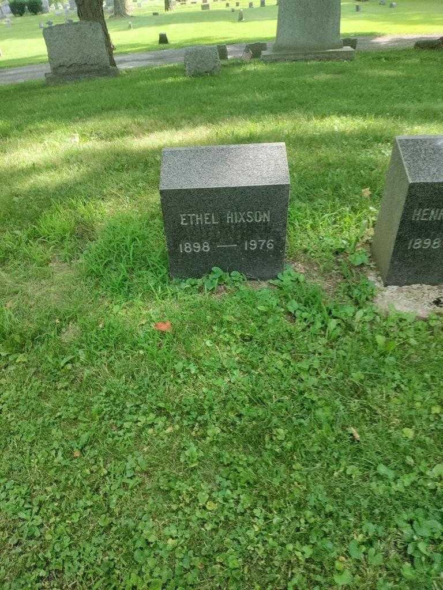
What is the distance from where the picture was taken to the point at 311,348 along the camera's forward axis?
2711 millimetres

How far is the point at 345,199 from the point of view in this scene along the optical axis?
418cm

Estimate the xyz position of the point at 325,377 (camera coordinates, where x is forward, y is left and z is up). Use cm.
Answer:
(254, -64, -51)

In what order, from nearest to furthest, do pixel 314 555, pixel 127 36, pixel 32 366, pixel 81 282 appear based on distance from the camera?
pixel 314 555 → pixel 32 366 → pixel 81 282 → pixel 127 36

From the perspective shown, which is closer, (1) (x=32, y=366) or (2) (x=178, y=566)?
(2) (x=178, y=566)

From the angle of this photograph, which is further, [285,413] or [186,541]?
[285,413]

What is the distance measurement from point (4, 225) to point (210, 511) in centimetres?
359

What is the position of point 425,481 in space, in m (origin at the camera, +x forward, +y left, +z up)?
(2.02, -1.00, -0.92)

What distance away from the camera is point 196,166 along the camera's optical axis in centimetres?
297

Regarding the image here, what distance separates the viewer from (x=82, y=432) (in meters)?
2.35

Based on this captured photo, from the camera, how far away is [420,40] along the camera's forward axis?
478 inches

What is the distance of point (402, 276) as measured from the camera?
3184 millimetres

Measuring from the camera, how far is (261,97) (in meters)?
7.41

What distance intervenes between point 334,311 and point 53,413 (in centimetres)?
198

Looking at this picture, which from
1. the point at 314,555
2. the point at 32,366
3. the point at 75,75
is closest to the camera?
the point at 314,555

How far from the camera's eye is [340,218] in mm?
3920

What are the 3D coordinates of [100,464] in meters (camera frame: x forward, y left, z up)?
(2.20, 0.65, -0.91)

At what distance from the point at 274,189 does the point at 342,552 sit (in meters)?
2.16

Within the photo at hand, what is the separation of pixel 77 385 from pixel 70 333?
0.51 metres

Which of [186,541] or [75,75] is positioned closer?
[186,541]

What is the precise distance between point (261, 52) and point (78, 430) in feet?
39.6

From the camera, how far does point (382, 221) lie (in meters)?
3.30

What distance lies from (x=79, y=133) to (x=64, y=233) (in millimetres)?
3328
